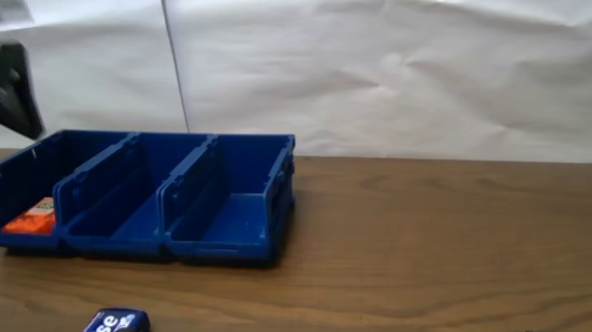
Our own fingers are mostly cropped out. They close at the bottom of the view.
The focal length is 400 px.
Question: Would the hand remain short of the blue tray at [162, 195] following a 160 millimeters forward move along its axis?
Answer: Yes

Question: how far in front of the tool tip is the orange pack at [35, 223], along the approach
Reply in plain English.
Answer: For the fingertips to be even with the orange pack at [35, 223], the arm must advance 227 millimeters.

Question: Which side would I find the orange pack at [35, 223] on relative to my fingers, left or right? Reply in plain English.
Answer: To grasp the orange pack at [35, 223], the jaws have to slide left.

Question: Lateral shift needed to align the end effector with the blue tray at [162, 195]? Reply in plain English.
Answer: The side offset from the fingertips to the blue tray at [162, 195] works out to 167 millimeters to the left.

